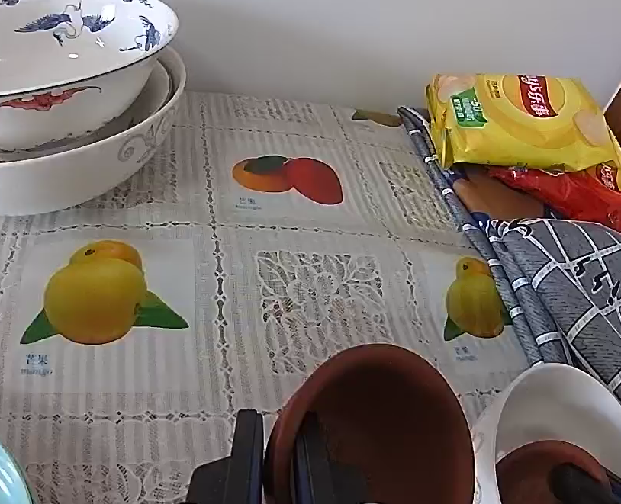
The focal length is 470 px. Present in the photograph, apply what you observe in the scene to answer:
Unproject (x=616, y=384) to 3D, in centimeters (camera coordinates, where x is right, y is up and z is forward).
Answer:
(18.8, -7.4, 23.4)

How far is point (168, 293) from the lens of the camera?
247 mm

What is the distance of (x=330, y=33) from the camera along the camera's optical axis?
40.8 cm

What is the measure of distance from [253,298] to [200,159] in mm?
129

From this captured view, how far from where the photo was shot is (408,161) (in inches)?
16.38

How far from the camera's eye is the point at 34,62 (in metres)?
0.294

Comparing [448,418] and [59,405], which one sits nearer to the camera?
[448,418]

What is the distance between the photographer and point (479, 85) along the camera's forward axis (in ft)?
1.297

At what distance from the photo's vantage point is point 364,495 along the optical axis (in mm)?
81

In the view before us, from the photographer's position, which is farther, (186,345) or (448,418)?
(186,345)

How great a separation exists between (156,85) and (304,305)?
0.556 ft

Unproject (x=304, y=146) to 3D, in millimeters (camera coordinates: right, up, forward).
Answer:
(-5, 88, 383)

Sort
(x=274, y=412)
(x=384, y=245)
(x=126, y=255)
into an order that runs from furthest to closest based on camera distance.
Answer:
(x=384, y=245) > (x=126, y=255) > (x=274, y=412)

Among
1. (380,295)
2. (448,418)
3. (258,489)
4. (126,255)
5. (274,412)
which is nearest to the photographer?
(258,489)

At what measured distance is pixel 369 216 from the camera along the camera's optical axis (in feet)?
1.131

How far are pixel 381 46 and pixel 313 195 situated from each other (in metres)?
0.197

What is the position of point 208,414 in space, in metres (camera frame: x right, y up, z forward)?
(-0.048, -0.077, 0.212)

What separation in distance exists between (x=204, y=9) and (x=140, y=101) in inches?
5.76

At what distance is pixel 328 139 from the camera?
0.401 metres

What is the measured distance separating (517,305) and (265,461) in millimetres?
262

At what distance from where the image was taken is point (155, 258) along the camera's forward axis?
0.258 meters

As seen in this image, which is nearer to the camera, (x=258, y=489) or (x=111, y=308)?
(x=258, y=489)

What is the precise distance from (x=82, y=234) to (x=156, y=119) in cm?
8.1
